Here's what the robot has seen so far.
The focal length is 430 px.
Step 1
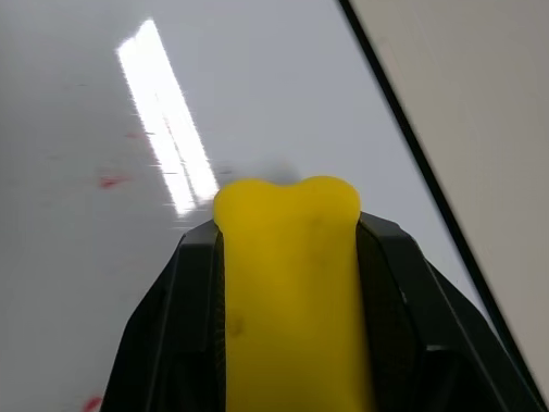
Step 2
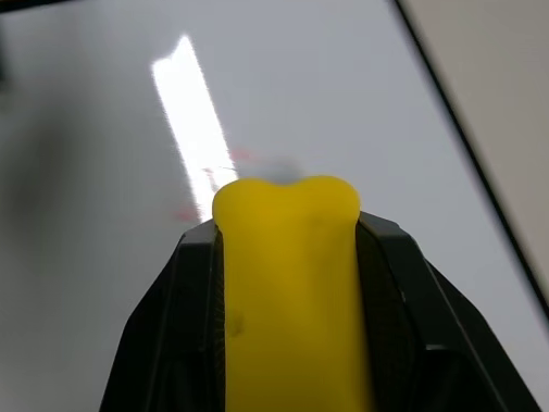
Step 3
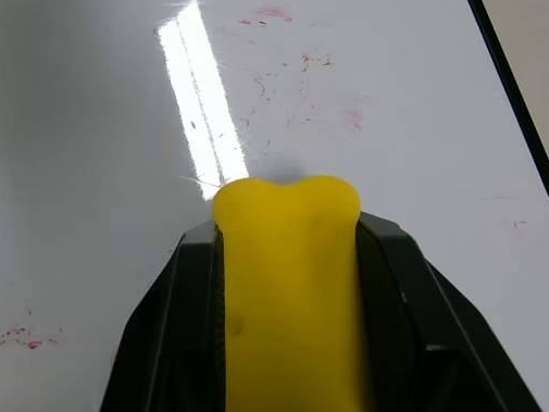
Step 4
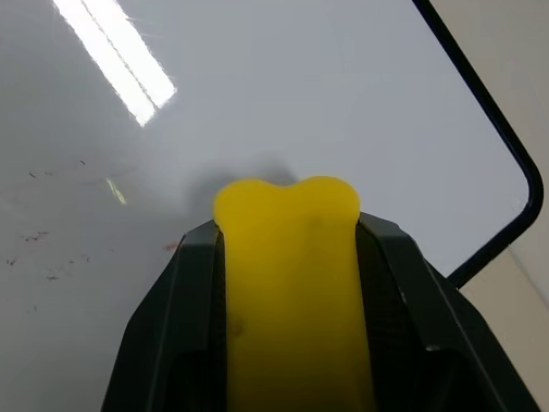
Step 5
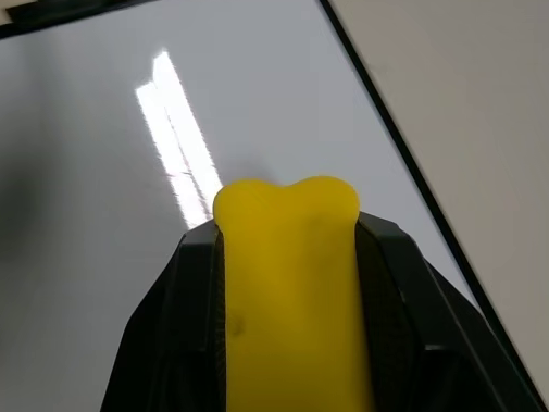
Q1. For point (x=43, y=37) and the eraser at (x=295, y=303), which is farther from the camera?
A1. Looks like point (x=43, y=37).

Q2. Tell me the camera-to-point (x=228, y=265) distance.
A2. Somewhere near 3.4 inches.

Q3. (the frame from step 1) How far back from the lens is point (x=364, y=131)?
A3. Close to 4.9 inches.

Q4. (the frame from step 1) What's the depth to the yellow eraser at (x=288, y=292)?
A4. Roughly 3.3 inches from the viewpoint.

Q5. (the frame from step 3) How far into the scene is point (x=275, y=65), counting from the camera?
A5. Roughly 4.9 inches.

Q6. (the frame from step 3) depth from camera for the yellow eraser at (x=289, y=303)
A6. I'd estimate 3.3 inches.

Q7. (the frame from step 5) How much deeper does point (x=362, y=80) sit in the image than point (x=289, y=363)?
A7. The gap is 2.6 inches.

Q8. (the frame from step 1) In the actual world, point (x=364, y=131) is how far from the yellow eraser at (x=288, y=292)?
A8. That's roughly 2.4 inches.

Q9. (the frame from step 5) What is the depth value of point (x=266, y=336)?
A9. Roughly 3.2 inches from the viewpoint.

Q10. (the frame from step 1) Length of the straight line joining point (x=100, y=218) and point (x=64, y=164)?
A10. ~0.7 inches

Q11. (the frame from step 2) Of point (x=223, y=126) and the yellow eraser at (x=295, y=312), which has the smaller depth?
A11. It looks like the yellow eraser at (x=295, y=312) is nearer.

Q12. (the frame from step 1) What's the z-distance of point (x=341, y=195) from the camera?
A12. Depth: 3.7 inches.

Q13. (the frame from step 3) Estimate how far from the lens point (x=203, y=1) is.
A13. 4.8 inches or so.

